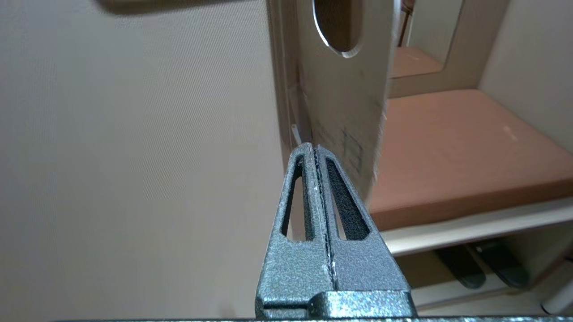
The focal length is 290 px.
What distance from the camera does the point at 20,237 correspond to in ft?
0.966

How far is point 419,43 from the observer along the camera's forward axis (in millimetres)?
1046

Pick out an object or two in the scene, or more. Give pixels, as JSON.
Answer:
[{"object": "sign", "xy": [347, 112]}]

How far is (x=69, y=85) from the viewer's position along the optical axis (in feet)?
0.716

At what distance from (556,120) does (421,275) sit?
60.4 cm

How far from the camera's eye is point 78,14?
0.633 feet

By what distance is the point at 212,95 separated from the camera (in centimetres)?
24.9

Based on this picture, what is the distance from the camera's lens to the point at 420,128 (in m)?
0.862

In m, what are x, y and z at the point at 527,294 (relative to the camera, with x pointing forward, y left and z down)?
(0.978, -0.806, 0.435)

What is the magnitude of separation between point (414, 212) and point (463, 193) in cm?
12.1

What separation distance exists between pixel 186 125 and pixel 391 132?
0.715m

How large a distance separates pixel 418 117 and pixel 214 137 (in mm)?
803

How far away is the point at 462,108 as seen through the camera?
0.918 m

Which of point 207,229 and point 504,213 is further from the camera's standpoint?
point 504,213

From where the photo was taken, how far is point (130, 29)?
0.672ft

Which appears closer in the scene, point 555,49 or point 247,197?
point 247,197

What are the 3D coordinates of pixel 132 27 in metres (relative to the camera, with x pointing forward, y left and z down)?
(0.204, 0.109, -0.098)

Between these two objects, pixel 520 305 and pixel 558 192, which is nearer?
pixel 558 192
